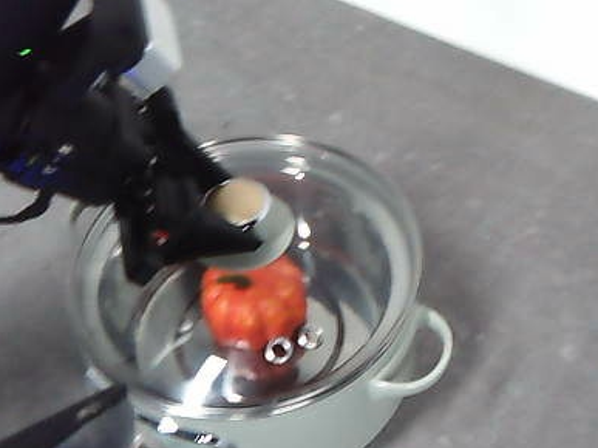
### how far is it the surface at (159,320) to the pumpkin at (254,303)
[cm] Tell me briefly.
Straight line: 10.1 cm.

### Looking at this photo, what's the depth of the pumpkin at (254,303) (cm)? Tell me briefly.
51.2 cm, roughly.

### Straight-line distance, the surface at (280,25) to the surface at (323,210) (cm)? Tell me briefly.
The distance is about 43.4 cm.

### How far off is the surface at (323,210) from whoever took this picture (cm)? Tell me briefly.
I'd say 56.2 cm.

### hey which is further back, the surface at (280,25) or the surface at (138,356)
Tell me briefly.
The surface at (280,25), it's more distant.

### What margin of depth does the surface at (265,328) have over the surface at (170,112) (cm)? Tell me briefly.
The gap is 9.8 cm.

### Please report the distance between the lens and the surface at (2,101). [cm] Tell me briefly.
Somewhere near 34.8 cm.

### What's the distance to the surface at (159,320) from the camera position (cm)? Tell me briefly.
The surface at (159,320) sits about 57.2 cm away.

